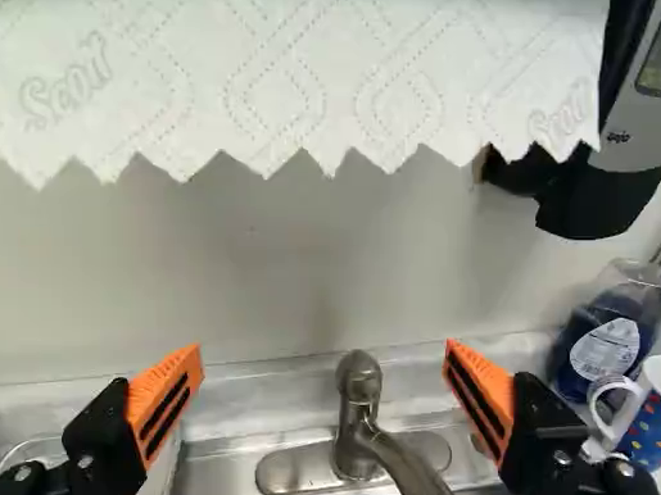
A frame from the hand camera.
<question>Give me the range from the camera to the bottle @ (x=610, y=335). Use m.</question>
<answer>~0.380 metres.</answer>
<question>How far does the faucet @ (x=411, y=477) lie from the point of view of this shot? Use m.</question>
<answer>~0.204 metres.</answer>
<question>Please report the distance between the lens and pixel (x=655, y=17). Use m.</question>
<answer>~0.195 metres.</answer>
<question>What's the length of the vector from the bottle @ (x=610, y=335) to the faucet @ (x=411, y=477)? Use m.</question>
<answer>~0.344 metres.</answer>
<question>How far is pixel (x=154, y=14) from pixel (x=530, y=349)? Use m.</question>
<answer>~0.556 metres.</answer>
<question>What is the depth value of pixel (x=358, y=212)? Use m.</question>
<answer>~0.338 metres.</answer>
